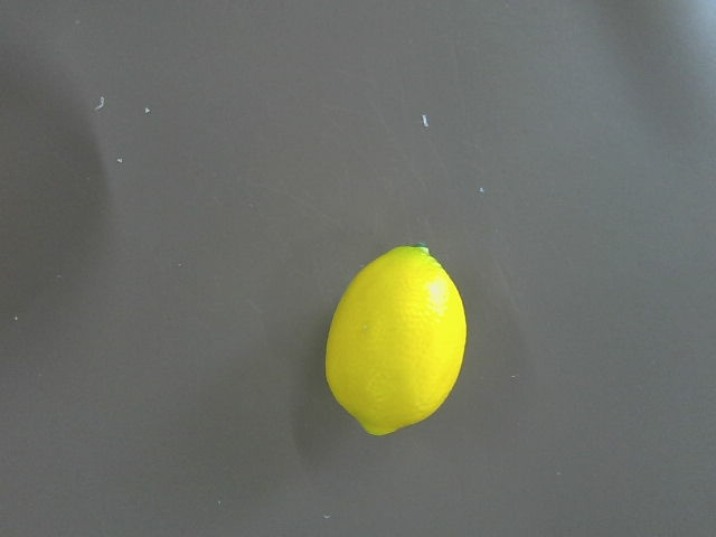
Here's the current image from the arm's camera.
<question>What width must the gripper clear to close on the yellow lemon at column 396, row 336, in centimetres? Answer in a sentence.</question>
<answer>The breadth of the yellow lemon at column 396, row 336 is about 7.5 centimeters.</answer>
